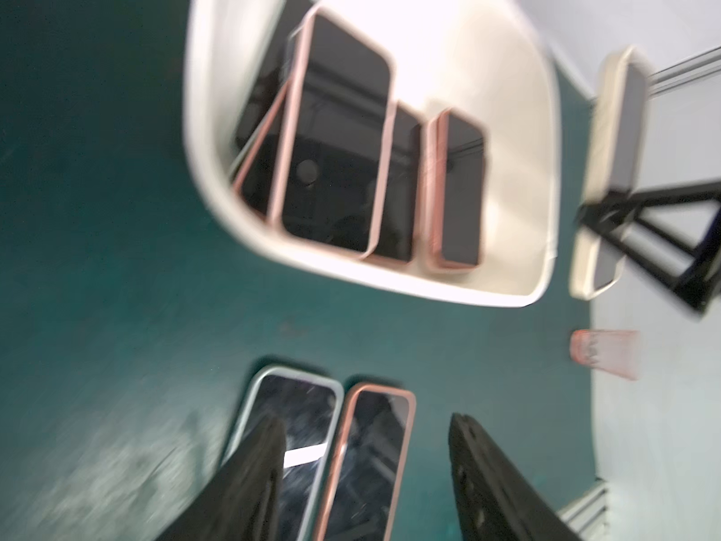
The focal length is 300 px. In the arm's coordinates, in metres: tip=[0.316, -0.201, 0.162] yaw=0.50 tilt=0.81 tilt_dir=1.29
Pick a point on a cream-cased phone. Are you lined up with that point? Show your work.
Cream-cased phone: at (620, 117)
Where the gripper would land, going straight down: (247, 352)
Offset right in the picture ≈ 0.180 m
Offset up in the picture ≈ 0.141 m
Picture right, in the arm's axes = (cos(yaw), sin(yaw)) = (cos(0.50), sin(0.50)) = (0.878, 0.479)
Picture up, in the arm's axes = (-sin(yaw), cos(yaw)) = (-0.479, 0.878)
Move = offset right × picture right + offset up × picture up = 0.180 × (0.878, 0.479) + 0.141 × (-0.479, 0.878) = (0.091, 0.210) m
Goal = tip + move = (0.316, -0.201) + (0.091, 0.210) = (0.407, 0.009) m
Length of the move = √(0.091² + 0.210²) = 0.229 m
Lined up (within 0.02 m)? 0.229 ≥ 0.02, so no
